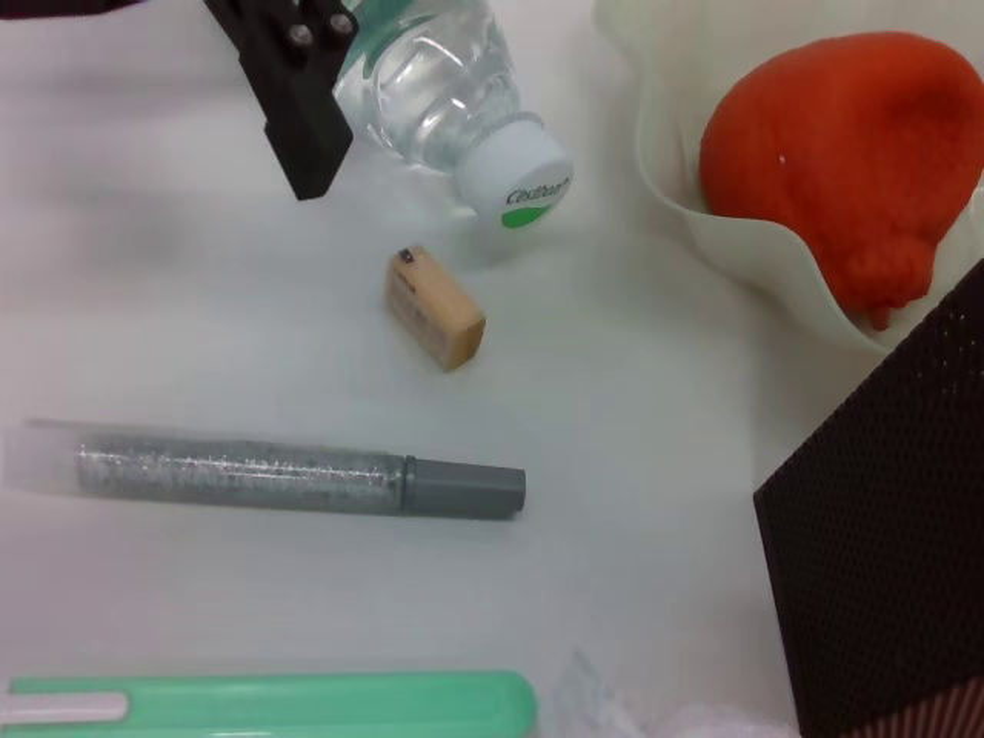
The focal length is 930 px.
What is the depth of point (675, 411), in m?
0.281
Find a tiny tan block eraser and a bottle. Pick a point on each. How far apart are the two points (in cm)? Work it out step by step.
Tiny tan block eraser: at (425, 295), depth ≈ 26.0 cm
Bottle: at (425, 85), depth ≈ 27.7 cm
Gap in the image plane ≈ 6.4 cm
Depth gap = 27.7 - 26.0 = 1.7 cm
Distance = √(gap in the image plane² + depth gap²) = √(6.4² + 1.7²) = 6.6 cm
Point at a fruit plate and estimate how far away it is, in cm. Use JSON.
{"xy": [692, 46], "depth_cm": 33.7}
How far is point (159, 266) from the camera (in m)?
0.274
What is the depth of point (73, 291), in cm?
26.4
